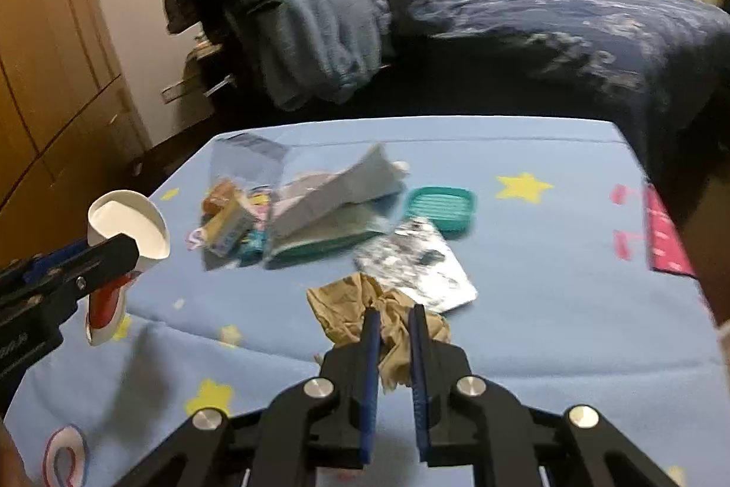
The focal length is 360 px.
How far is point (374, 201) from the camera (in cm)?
30.5
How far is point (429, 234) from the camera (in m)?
0.253
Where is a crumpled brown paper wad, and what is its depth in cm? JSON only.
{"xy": [354, 305], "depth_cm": 13.6}
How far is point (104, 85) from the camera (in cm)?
105.0
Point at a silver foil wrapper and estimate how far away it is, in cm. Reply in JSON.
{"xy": [419, 273], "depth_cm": 23.2}
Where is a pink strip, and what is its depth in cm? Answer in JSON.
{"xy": [667, 240], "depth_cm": 22.1}
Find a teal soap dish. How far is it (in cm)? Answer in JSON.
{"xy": [442, 202], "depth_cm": 28.2}
